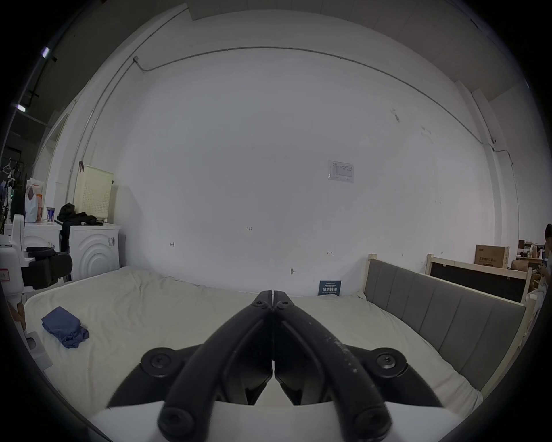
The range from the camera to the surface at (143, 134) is 118.7 centimetres.
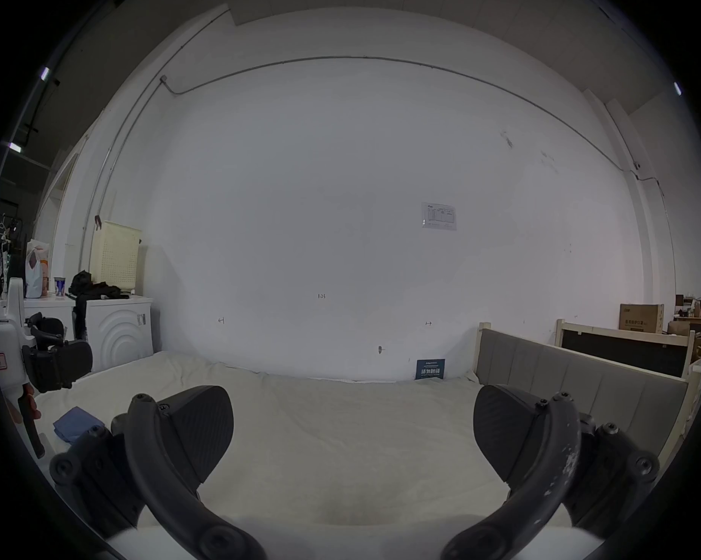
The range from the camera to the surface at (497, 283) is 116.7 centimetres.
